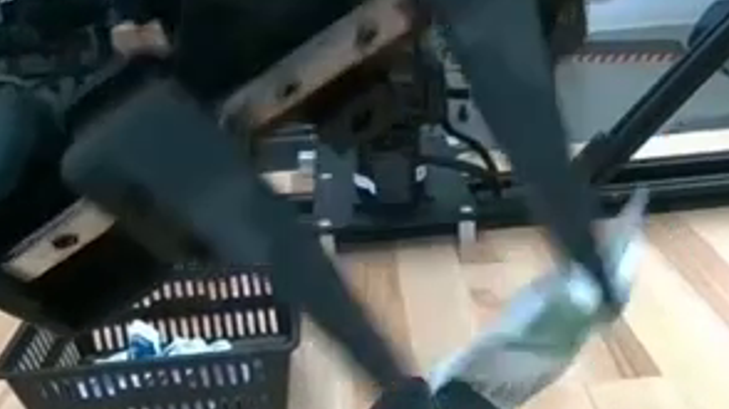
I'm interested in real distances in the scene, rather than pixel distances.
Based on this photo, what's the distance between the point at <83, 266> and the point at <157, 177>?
approx. 5.7 centimetres

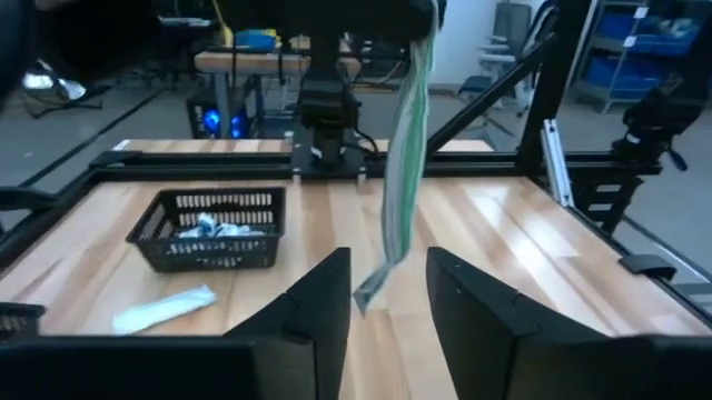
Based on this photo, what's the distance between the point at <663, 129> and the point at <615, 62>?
approx. 390.2 centimetres

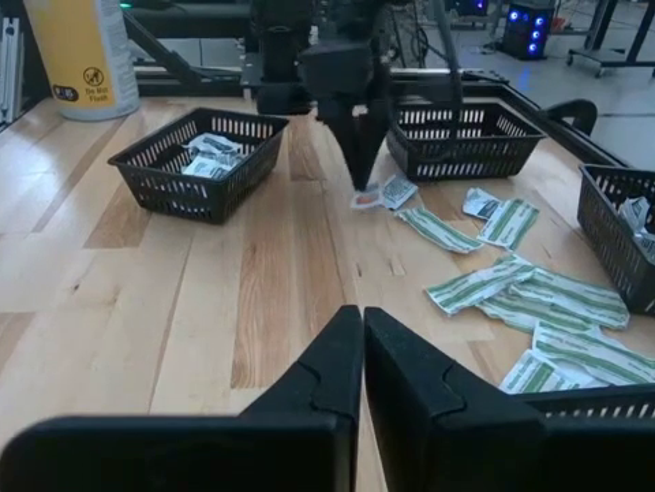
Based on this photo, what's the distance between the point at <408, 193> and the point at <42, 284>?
approx. 33.1 centimetres

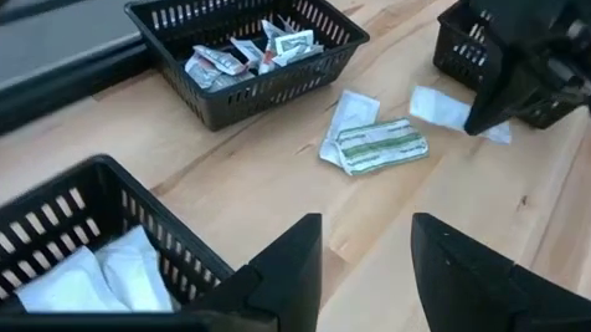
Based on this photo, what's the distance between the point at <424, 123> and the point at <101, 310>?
approx. 27.7 centimetres

